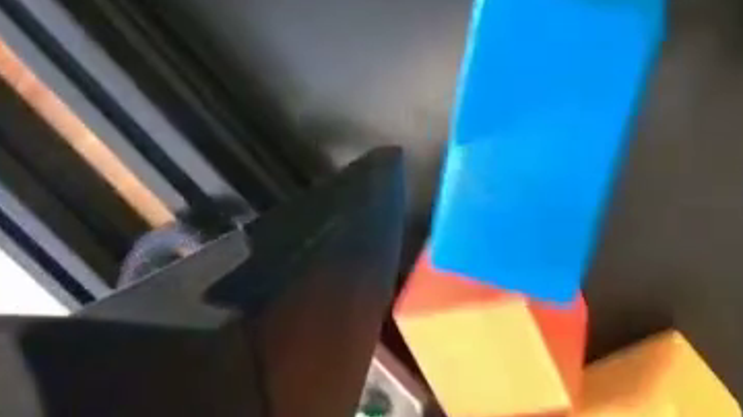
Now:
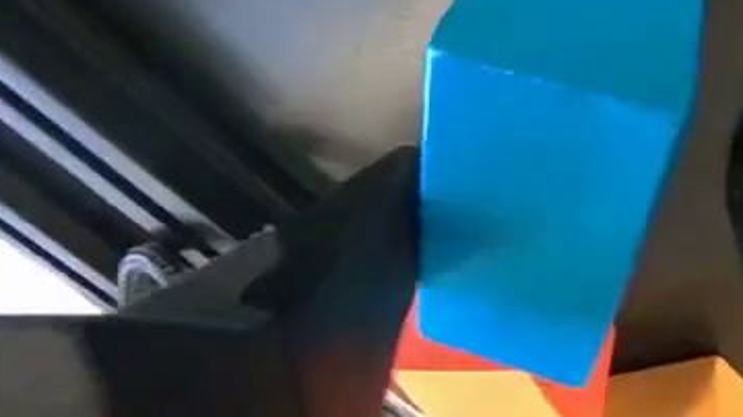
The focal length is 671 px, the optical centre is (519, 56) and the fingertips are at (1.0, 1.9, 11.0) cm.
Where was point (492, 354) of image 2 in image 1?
[492, 277]
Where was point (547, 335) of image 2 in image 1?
[538, 257]
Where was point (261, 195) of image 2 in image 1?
[271, 179]
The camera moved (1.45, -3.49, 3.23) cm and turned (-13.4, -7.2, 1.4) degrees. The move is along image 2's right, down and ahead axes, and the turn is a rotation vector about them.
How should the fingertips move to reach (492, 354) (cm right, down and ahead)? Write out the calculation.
In image 1: (492, 277)
Lens distortion: small
Corrected for the turn = (492, 277) rotated by (13.4, 7.2, -1.4) degrees = (579, 113)
Shift in y = 113 - 354 = -241 px
Pixels from centre = 113 - 56 = 57 px
Depth = (focal length · move down - pixels from centre · move ahead) / shift = (671 · (-3.49) - 57 · 3.23) / (-241) = (-2341.79 - 184.11) / (-241) = -2525.9 / (-241) = 10.5 cm
Right of the camera = (x - centre x) · depth / focal length = (492 - 519) · 10.5 / 671 = -0.4 cm
Down from the camera = (y - centre y) · depth / focal length = (354 - 56) · 10.5 / 671 = 4.7 cm
From the fingertips = (right, down, depth) - fingertips = (-0.4, 4.7, 10.5) - (1.0, 1.9, 11.0) = (-1.4, 2.8, -0.5) cm
Between the fingers? no
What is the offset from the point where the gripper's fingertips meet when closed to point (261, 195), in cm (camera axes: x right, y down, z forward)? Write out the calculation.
In image 1: (271, 179)
Lens distortion: small
Corrected for the turn = (271, 179) rotated by (13.4, 7.2, -1.4) degrees = (367, 24)
Shift in y = 24 - 195 = -171 px
Pixels from centre = 24 - 56 = -32 px
Depth = (focal length · move down - pixels from centre · move ahead) / shift = (671 · (-3.49) - (-32) · 3.23) / (-171) = (-2341.79 - (-103.36)) / (-171) = -2238.43 / (-171) = 13.1 cm
Right of the camera = (x - centre x) · depth / focal length = (261 - 519) · 13.1 / 671 = -5.0 cm
Down from the camera = (y - centre y) · depth / focal length = (195 - 56) · 13.1 / 671 = 2.7 cm
From the fingertips = (right, down, depth) - fingertips = (-5.0, 2.7, 13.1) - (1.0, 1.9, 11.0) = (-6.0, 0.8, 2.1) cm
Between the fingers? no
